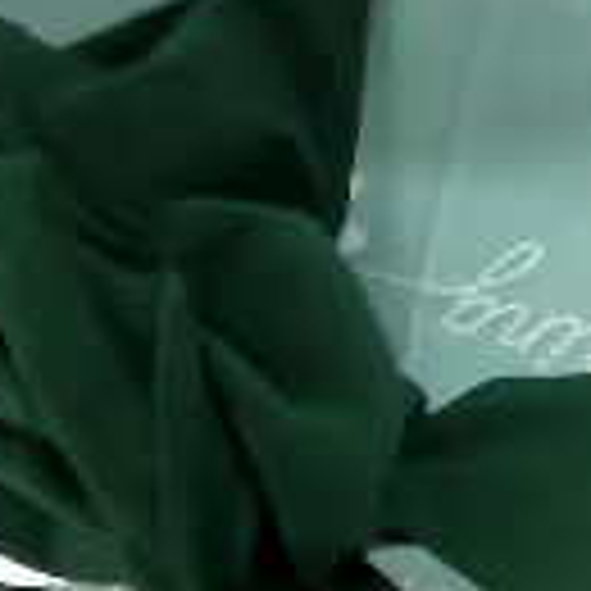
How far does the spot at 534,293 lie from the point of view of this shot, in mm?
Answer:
about 368 mm
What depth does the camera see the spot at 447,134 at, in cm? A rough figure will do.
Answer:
about 37 cm
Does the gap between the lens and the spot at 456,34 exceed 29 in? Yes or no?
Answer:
no
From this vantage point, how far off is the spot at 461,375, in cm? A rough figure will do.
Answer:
about 38 cm
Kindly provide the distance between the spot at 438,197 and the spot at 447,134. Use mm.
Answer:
about 22 mm
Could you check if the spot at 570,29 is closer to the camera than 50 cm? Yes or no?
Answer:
yes
